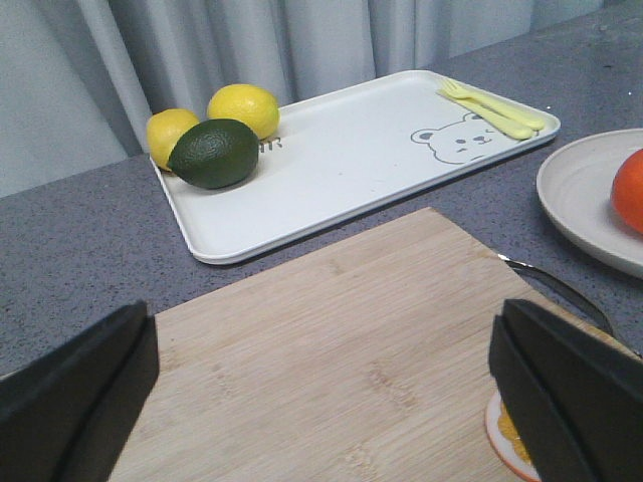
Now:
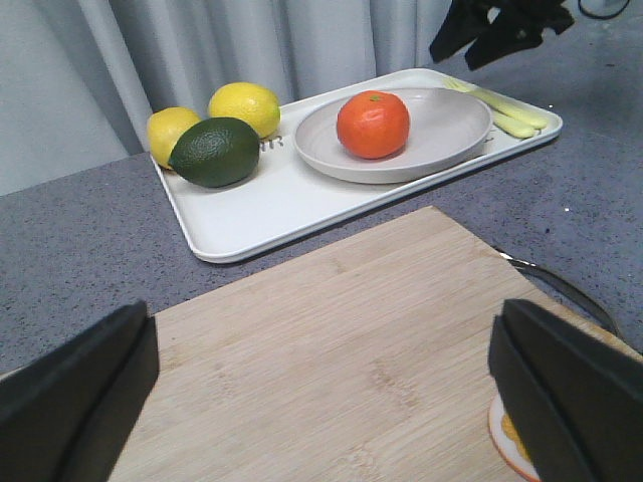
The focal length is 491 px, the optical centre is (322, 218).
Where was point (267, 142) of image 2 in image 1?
[266, 143]
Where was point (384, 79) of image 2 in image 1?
[382, 81]
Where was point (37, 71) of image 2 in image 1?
[37, 73]
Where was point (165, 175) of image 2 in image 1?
[164, 176]
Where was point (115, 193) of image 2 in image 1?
[114, 194]
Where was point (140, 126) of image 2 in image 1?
[139, 127]
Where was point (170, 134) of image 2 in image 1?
[169, 135]
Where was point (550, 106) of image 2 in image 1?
[548, 108]
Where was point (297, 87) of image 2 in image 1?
[297, 89]
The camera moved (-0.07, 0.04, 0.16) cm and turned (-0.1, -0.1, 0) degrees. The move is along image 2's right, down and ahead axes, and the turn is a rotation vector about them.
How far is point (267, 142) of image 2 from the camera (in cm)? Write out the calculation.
Match in image 1: (266, 143)
Lens distortion: small
Without the rotation = (266, 143) rotated by (0.1, 0.1, 0) degrees = (267, 142)
Shift in x = 267 − 267 = 0 px, too small to triangulate
Estimated depth ≈ 55.9 cm
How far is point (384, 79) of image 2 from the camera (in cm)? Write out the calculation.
Match in image 1: (382, 81)
Lens distortion: small
Without the rotation = (382, 81) rotated by (0.1, 0.1, 0) degrees = (383, 80)
Shift in x = 383 − 384 = -1 px, too small to triangulate
Estimated depth ≈ 66.0 cm
